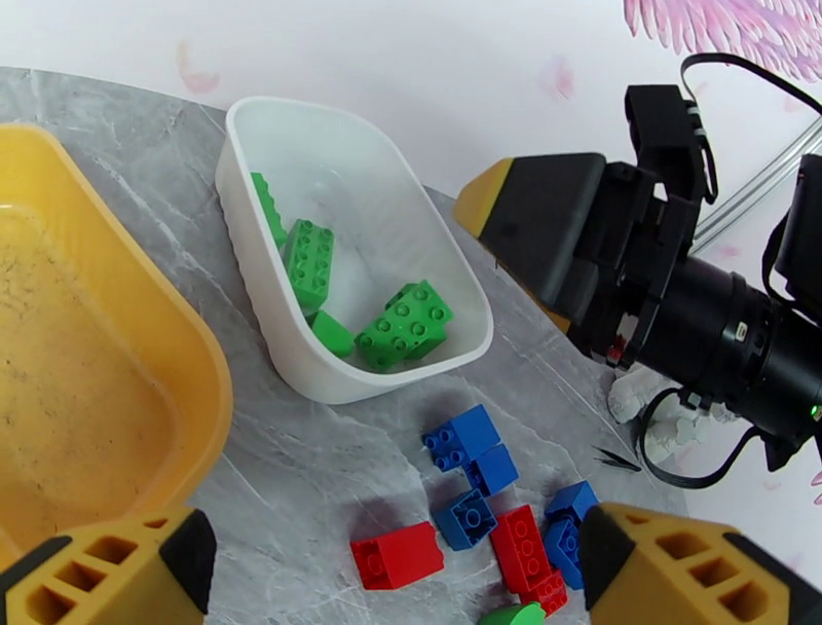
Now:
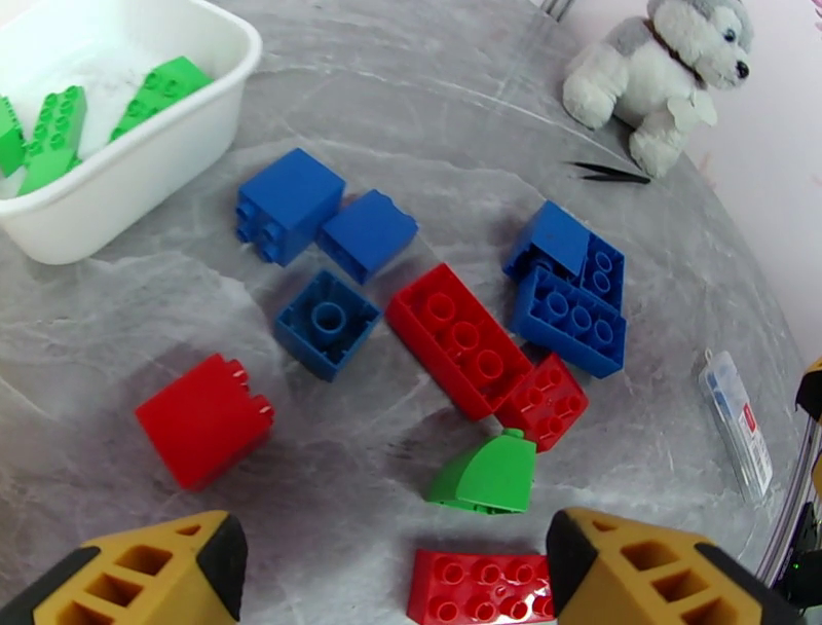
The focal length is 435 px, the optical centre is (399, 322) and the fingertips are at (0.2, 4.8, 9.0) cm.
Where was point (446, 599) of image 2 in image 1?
out of view
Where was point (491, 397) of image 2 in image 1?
[530, 583]
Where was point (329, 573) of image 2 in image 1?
out of view
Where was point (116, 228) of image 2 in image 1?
[359, 399]
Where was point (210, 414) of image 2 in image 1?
[418, 554]
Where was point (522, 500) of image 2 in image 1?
out of view
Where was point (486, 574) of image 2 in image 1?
out of view
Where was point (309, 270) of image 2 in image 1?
[456, 480]
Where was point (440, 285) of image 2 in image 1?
[523, 516]
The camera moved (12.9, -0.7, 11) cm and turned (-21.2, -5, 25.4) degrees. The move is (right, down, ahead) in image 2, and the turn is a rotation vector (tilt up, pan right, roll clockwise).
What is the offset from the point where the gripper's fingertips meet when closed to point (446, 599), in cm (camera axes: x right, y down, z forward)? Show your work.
Match in image 1: out of view, so can't triangulate
Estimated depth ≈ 13.7 cm
Right of the camera ≈ 1.8 cm
Down from the camera ≈ 10.5 cm
Offset = (right, down, depth) - fingertips = (1.8, 10.5, 13.7) - (0.2, 4.8, 9.0) = (1.6, 5.7, 4.7) cm
Between the fingers? no
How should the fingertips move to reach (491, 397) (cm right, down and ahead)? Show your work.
Match in image 1: (530, 583)
Lens distortion: too large to triangulate
Estimated depth ≈ 18.2 cm
Right of the camera ≈ 4.0 cm
Down from the camera ≈ 3.2 cm
Offset = (right, down, depth) - fingertips = (4.0, 3.2, 18.2) - (0.2, 4.8, 9.0) = (3.8, -1.6, 9.2) cm
Between the fingers? no
